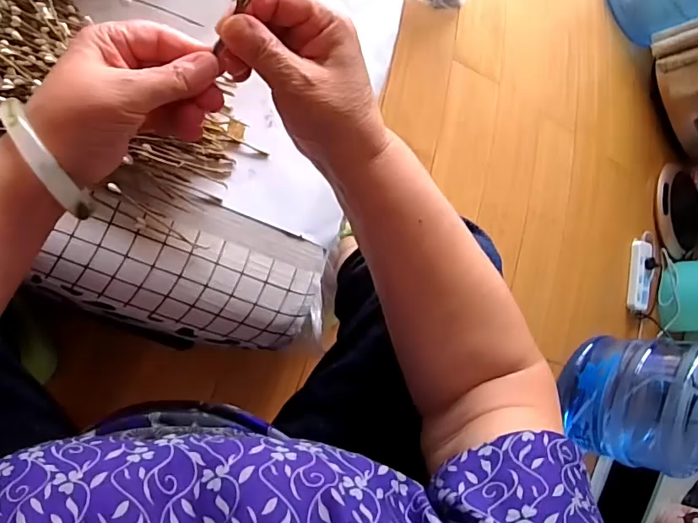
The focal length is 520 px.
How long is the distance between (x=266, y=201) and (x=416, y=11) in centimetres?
73.1

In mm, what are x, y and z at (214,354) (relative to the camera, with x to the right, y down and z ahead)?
(-194, 143, 751)

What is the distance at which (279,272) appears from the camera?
15.82 inches

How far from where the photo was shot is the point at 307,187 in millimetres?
411

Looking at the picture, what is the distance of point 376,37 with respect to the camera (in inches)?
17.34

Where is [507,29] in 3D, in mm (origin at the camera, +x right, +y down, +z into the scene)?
(382, -491, 1047)

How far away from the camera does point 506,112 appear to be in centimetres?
103.4

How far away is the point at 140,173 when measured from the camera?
333mm

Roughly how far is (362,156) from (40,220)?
0.592ft

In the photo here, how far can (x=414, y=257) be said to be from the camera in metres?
0.311

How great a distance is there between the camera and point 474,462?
26.9cm

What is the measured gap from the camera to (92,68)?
216mm

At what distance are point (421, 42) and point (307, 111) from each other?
775 mm

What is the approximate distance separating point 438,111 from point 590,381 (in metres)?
0.649

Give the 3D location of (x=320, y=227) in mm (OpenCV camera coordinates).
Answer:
(-23, -28, 421)

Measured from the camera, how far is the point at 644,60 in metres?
1.268
